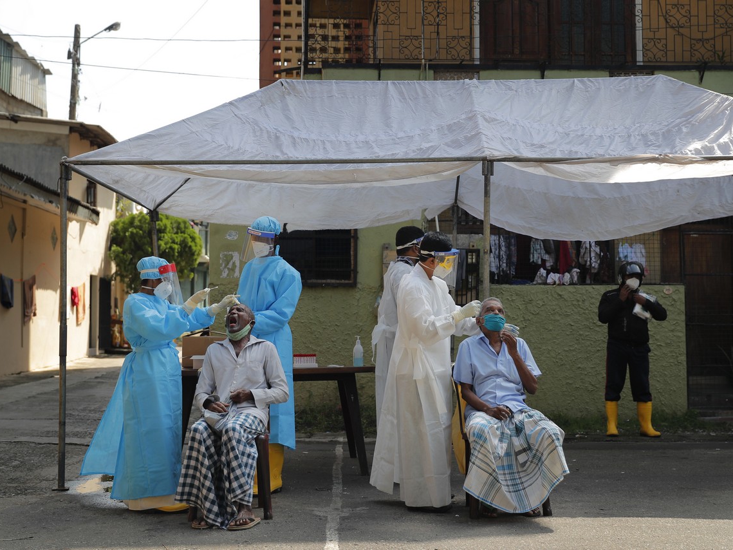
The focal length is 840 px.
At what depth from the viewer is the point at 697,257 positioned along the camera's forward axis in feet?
35.5

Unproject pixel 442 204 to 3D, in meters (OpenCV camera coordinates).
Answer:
(0.77, -0.71, 8.47)

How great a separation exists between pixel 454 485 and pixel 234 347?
84.4 inches

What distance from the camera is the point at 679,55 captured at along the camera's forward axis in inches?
459

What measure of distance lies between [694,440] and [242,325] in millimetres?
5465

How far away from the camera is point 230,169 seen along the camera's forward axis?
21.2ft

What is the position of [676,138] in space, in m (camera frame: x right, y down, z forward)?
(2.38, -1.05, 6.46)

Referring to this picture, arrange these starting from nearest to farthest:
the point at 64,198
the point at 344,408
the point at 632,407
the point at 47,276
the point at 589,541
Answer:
the point at 589,541 < the point at 64,198 < the point at 344,408 < the point at 632,407 < the point at 47,276

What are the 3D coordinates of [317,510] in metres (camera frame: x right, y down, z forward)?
(-0.34, 1.62, 5.75)

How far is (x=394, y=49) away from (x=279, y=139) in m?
5.52

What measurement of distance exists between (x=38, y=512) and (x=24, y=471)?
1.59m

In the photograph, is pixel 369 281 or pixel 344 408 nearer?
pixel 344 408

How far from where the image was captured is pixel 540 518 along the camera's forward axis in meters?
5.41

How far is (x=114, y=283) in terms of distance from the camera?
81.0 ft

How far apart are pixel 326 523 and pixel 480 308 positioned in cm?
172

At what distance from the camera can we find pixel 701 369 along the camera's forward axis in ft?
33.4

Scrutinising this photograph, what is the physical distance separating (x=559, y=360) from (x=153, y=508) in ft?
18.3

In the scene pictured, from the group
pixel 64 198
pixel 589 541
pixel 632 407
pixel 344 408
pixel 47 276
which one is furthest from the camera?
pixel 47 276

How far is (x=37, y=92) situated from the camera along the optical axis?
24.3 meters

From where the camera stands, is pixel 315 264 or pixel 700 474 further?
pixel 315 264

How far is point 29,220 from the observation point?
17345mm

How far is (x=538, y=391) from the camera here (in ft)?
32.7

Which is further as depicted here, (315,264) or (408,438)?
(315,264)
